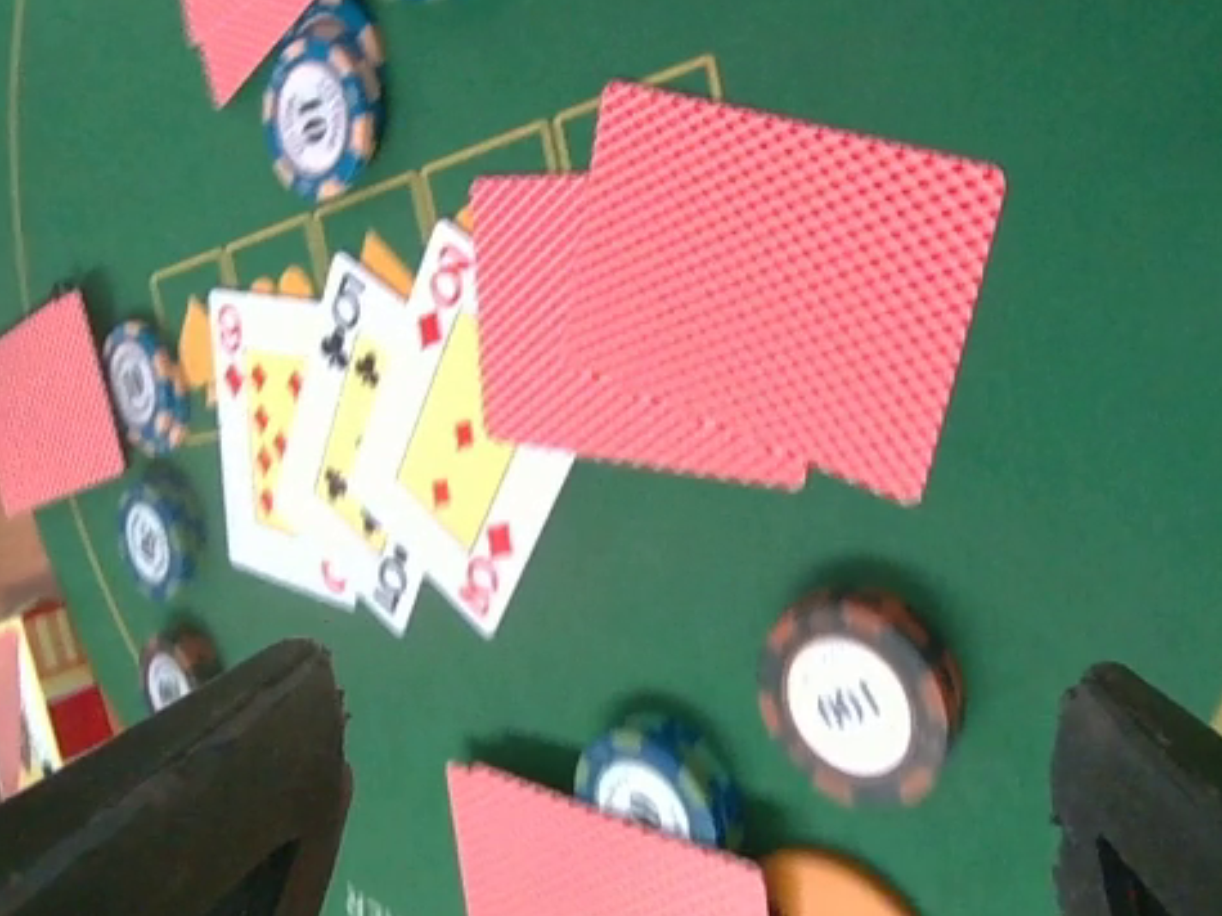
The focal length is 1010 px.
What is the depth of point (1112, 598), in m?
0.170
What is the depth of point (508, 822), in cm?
25.2
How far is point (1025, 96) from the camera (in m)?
0.166
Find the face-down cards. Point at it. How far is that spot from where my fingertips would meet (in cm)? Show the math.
Where the fingertips would meet: pixel (706, 710), depth ≈ 9.5 cm
Face-down cards: pixel (747, 317), depth ≈ 20.2 cm
Ahead = object depth − fingertip depth = 20.2 − 9.5 = 10.7 cm
Right of the fingertips ≈ 0.9 cm
Down from the fingertips ≈ -4.1 cm
Distance = √(ahead² + right² + down²) = √(10.7² + 0.9² + (-4.1)²) = 11.5 cm
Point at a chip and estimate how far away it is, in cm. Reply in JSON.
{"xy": [857, 701], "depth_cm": 18.9}
